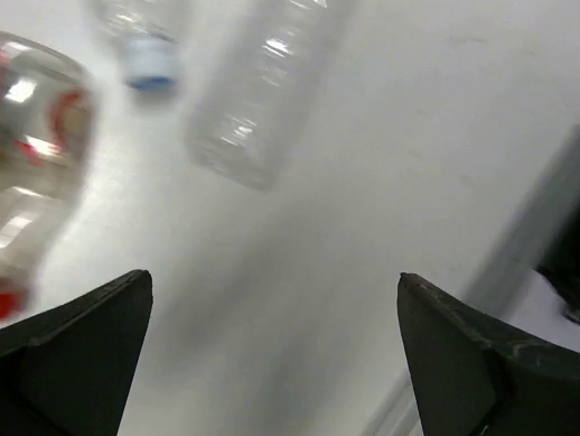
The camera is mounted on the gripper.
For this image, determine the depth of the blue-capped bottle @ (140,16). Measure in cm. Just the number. 28.7
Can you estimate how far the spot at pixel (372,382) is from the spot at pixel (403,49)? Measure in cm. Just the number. 25.9
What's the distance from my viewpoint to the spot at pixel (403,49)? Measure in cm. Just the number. 34.9
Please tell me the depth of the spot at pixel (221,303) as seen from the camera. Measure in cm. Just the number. 29.5
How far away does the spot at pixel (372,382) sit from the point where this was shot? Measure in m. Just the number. 0.329
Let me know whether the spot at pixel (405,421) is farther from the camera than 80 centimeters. no
